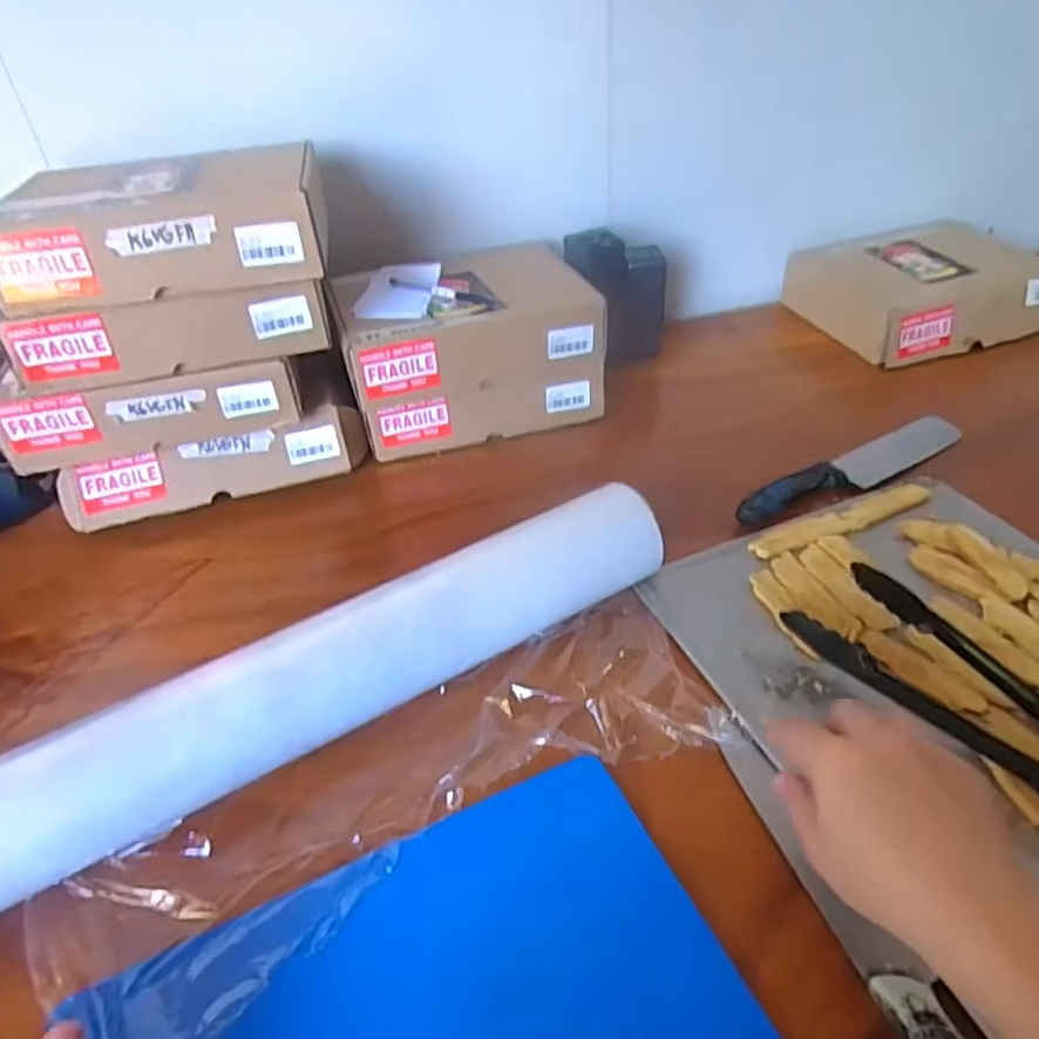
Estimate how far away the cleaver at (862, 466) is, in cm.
70.6
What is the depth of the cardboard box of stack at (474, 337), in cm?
78.9
